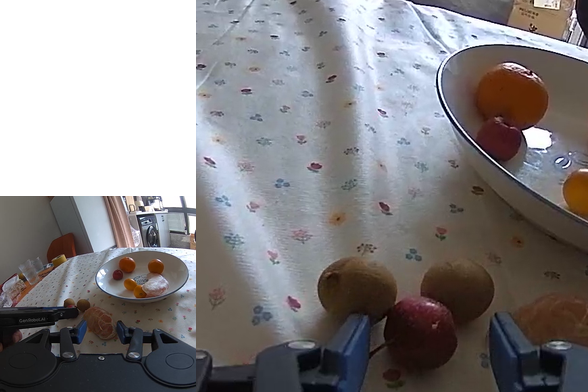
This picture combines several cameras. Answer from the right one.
the small red fruit at [420, 333] - width: 1 inch
